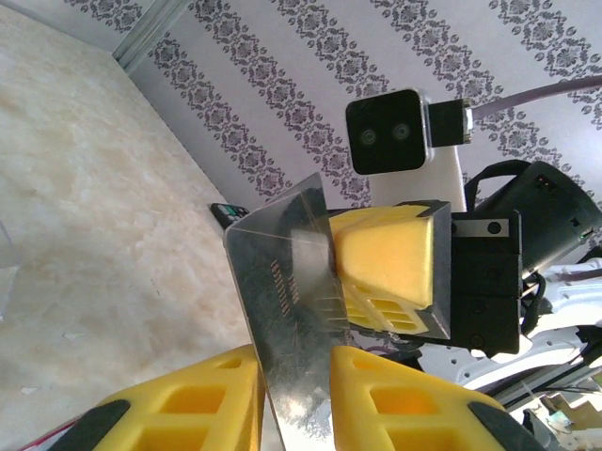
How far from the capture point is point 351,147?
20.6 centimetres

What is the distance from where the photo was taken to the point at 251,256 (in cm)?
8.1

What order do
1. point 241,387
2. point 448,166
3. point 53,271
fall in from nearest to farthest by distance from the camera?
point 241,387 → point 448,166 → point 53,271

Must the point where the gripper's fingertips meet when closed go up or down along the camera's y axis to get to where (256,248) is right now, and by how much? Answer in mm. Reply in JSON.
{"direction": "up", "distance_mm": 30}

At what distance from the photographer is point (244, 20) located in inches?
28.95

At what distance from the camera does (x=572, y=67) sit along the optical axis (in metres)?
0.590

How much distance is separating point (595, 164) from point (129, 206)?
72.3 cm

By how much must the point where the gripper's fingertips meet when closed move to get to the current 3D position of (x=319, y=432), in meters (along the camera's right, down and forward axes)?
(0.006, 0.025, 0.014)

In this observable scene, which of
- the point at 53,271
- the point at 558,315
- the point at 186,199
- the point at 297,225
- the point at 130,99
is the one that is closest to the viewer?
the point at 297,225

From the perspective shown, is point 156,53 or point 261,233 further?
point 156,53

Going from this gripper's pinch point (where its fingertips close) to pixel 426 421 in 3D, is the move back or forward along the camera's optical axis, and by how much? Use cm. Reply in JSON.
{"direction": "back", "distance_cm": 3.4}

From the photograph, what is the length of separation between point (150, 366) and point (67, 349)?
73 mm

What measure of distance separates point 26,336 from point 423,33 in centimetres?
70.9

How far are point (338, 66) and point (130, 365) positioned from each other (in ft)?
2.012

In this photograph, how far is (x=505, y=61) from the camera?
2.021ft

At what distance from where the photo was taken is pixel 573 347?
0.409 meters

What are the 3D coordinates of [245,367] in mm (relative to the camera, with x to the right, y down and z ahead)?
(-10, 29, 78)

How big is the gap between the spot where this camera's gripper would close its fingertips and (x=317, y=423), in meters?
0.026

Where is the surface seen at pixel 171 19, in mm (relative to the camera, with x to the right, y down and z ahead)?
(-258, -439, 768)

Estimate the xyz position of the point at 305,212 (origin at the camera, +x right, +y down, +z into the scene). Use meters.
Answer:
(0.003, -0.004, 0.104)

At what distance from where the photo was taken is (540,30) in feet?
1.955

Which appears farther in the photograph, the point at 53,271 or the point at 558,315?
the point at 558,315

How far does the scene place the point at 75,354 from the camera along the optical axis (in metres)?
0.280

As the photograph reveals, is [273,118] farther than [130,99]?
Yes

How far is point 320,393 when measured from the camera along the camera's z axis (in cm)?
10.9

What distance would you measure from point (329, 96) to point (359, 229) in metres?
0.637

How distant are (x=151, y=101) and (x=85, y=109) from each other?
0.310 meters
